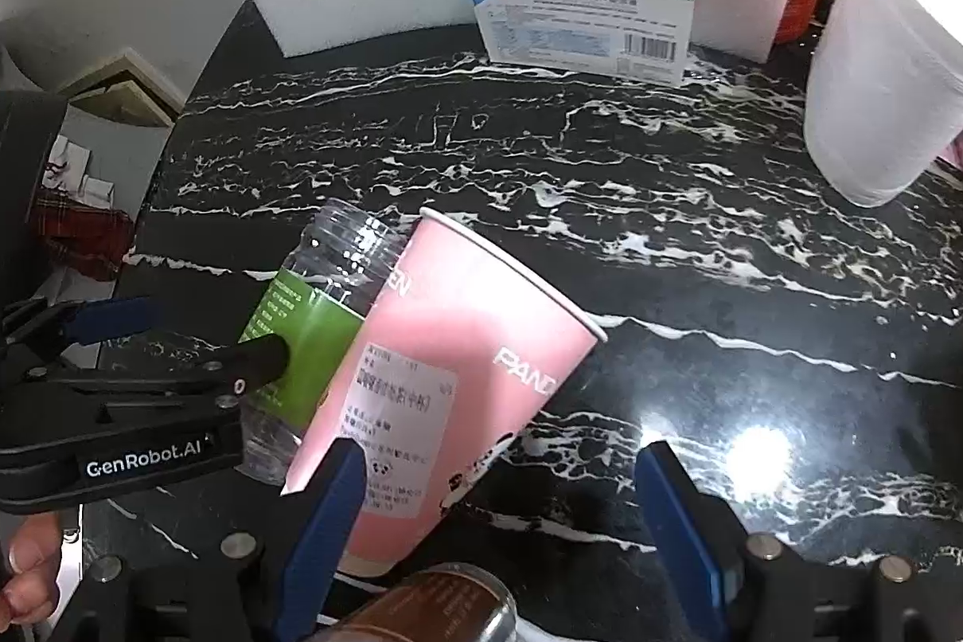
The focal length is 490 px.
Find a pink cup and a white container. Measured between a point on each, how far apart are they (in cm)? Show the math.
Pink cup: pixel (464, 345), depth ≈ 16.2 cm
White container: pixel (875, 90), depth ≈ 15.7 cm
Gap in the image plane ≈ 21.7 cm
Depth gap = 16.2 - 15.7 = 0.5 cm
Straight-line distance = √(gap in the image plane² + depth gap²) = √(21.7² + 0.5²) = 21.7 cm
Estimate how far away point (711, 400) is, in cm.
21.5
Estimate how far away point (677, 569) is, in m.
0.087
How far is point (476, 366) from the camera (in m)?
0.163
